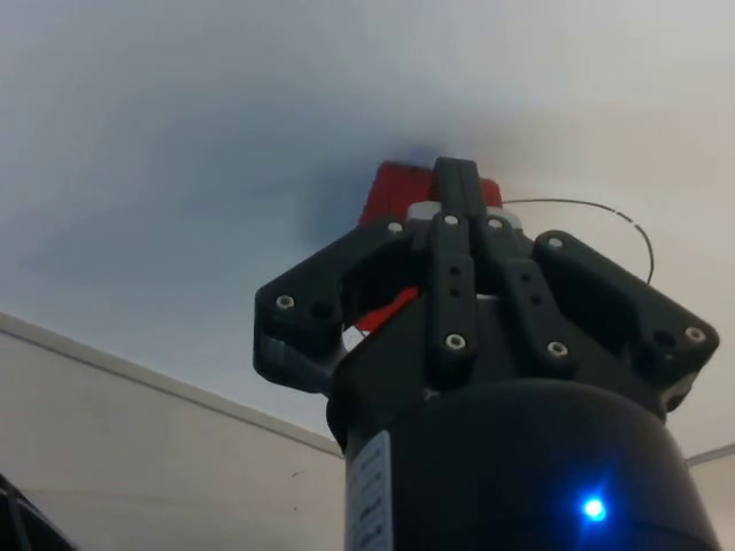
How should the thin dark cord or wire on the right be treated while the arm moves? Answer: Move slowly and keep the gripper from snagging or pulling on it.
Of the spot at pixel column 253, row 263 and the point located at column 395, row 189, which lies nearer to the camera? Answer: It's the point located at column 395, row 189.
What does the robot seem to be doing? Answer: Gripping or reaching for a red object
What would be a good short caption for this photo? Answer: Black robot gripper over a pale surface
